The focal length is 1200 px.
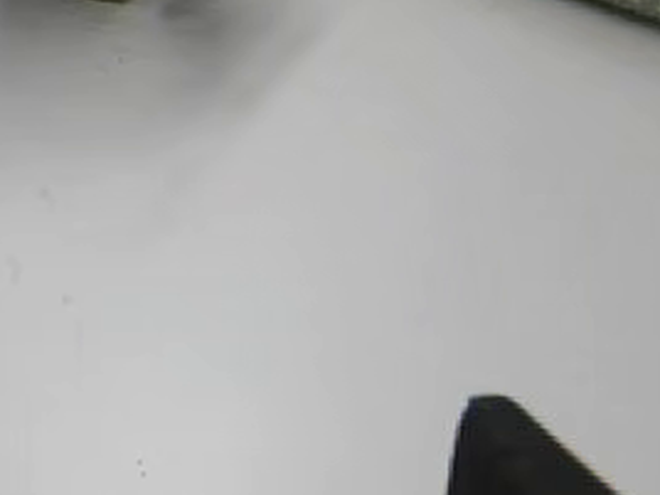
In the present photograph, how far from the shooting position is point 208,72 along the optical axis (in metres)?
0.481

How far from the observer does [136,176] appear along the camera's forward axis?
0.444 metres

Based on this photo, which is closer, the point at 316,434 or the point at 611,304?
the point at 316,434

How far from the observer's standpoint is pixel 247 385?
1.287ft

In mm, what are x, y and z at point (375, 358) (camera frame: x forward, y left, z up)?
(403, -15, -37)

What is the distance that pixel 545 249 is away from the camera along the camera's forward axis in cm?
43.8

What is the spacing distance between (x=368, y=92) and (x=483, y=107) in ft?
0.149

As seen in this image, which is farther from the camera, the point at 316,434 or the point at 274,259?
the point at 274,259

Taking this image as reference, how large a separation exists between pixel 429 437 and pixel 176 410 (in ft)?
0.266

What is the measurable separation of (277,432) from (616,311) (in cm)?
12.7

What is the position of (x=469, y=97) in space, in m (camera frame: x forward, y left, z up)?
(0.484, -0.055, 0.059)

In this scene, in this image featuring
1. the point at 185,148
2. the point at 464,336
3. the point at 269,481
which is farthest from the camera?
the point at 185,148

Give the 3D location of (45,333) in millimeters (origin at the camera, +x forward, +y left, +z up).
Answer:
(399, 95, -29)

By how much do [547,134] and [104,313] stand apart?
0.186m

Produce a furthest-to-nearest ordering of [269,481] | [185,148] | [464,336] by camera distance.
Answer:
[185,148] > [464,336] > [269,481]

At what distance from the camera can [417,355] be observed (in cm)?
40.5

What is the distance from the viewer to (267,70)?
19.08 inches

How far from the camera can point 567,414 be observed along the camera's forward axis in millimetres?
396

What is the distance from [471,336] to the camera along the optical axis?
1.351 ft

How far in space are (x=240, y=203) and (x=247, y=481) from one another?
0.367 ft

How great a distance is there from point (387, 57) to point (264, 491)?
7.91 inches

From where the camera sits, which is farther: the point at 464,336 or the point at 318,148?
the point at 318,148

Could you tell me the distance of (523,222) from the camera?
1.459 feet
